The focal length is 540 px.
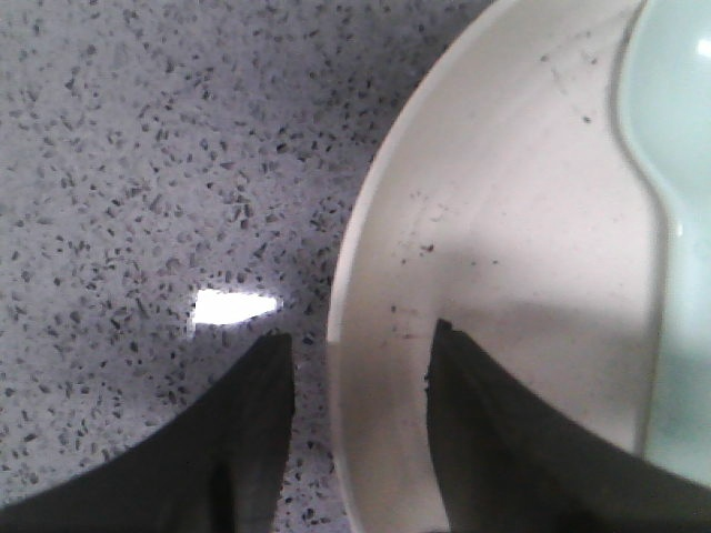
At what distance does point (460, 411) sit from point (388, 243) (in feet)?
0.14

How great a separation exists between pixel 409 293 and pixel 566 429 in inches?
2.36

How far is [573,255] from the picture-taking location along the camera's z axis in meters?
0.14

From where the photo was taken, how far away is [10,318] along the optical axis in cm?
14.6

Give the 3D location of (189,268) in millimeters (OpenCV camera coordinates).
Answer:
(-44, 7, 143)

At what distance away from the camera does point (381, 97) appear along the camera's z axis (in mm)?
139

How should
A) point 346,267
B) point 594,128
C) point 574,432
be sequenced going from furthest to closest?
point 594,128 → point 346,267 → point 574,432

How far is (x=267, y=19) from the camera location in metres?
0.14

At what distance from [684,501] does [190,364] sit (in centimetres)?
11.6

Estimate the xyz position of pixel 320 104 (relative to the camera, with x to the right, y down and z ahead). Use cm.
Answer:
(-0.9, -3.5, 14.0)

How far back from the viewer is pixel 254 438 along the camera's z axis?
3.47 inches

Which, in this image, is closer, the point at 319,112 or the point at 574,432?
the point at 574,432

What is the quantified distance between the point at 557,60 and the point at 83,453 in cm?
15.7

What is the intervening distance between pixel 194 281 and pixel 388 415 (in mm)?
60

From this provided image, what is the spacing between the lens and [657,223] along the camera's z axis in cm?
13.5

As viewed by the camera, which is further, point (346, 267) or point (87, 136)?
point (87, 136)

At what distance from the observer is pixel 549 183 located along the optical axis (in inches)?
5.35

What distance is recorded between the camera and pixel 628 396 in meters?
0.14

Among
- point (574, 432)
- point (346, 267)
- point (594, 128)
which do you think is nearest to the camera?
point (574, 432)

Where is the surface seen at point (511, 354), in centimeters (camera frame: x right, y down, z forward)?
(3.9, 2.9, 13.8)

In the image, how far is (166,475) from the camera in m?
0.07

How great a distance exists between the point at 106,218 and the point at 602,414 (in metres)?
0.14

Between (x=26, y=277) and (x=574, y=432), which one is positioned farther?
(x=26, y=277)
